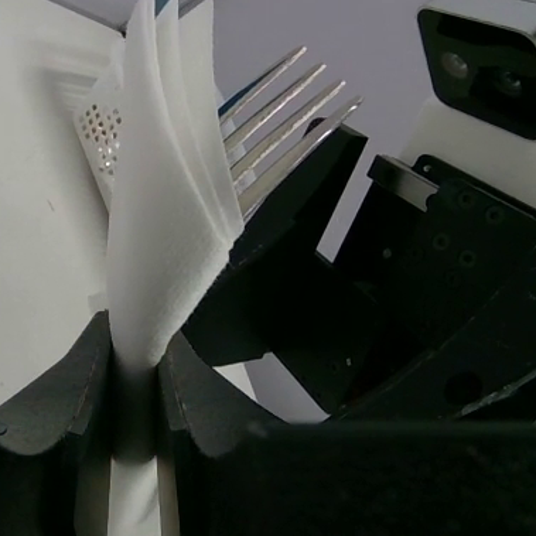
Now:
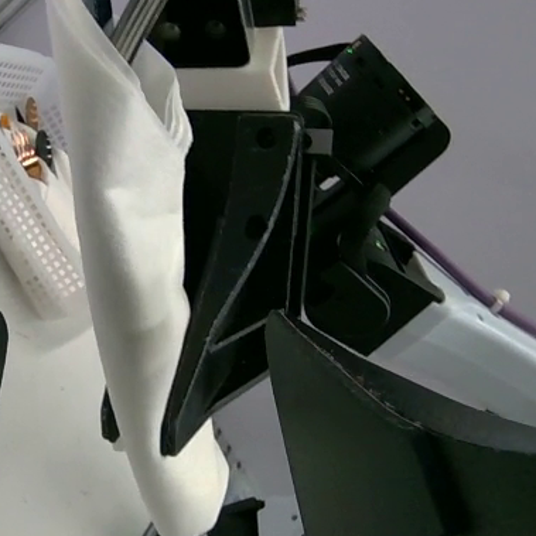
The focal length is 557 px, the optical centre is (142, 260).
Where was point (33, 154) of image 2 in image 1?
hidden
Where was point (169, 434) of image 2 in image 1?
moved
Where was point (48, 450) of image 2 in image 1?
hidden
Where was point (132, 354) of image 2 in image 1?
moved
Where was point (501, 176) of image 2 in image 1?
out of view
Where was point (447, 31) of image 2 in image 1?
out of view
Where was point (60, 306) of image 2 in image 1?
hidden
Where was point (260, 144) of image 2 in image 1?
moved
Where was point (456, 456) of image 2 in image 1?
on the gripper
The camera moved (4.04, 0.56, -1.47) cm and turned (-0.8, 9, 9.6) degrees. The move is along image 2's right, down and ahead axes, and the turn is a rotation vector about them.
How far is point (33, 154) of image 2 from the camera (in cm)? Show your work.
Same point in image 1: hidden, so can't triangulate
Depth by eye ≈ 70.6 cm
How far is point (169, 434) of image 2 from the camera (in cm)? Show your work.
Same point in image 1: it moved, so can't triangulate
Depth by eye ≈ 17.6 cm
